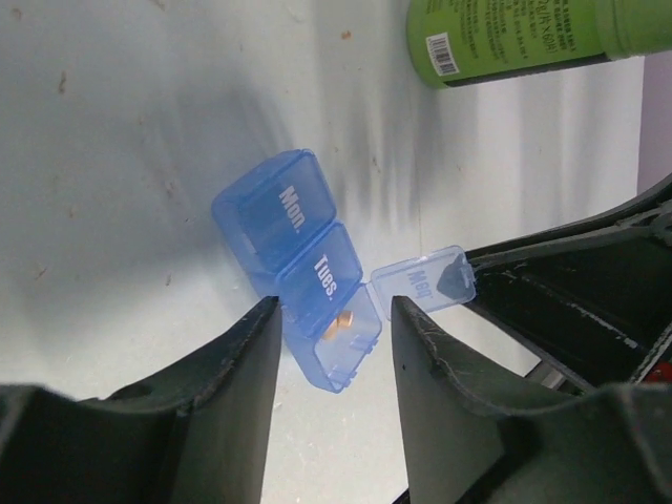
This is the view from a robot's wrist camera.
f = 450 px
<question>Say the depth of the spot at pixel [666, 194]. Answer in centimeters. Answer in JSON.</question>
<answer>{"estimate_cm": 17.7}</answer>
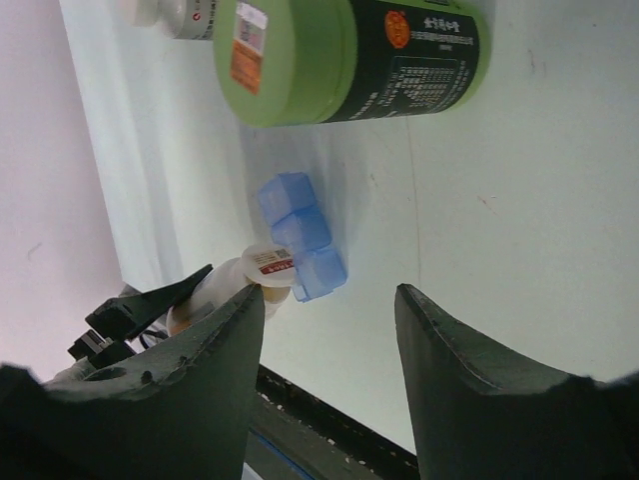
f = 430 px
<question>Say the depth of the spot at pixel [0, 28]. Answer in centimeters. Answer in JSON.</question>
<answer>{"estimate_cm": 67.4}</answer>
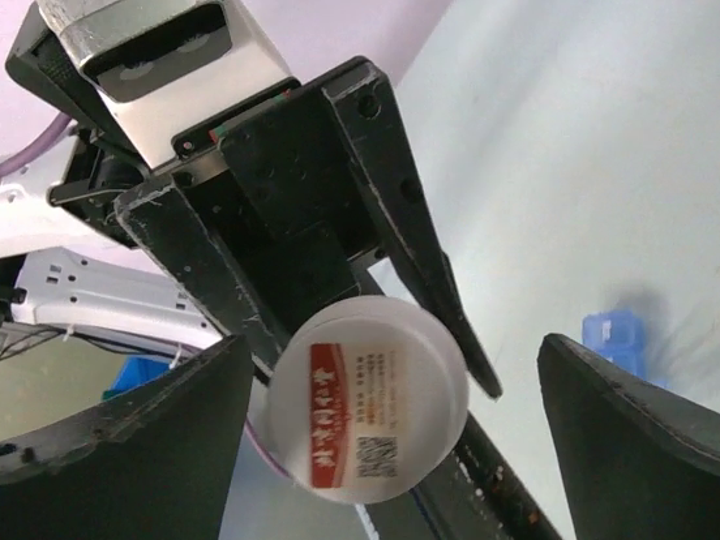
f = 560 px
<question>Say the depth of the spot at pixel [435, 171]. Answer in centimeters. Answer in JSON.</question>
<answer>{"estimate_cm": 66.0}</answer>
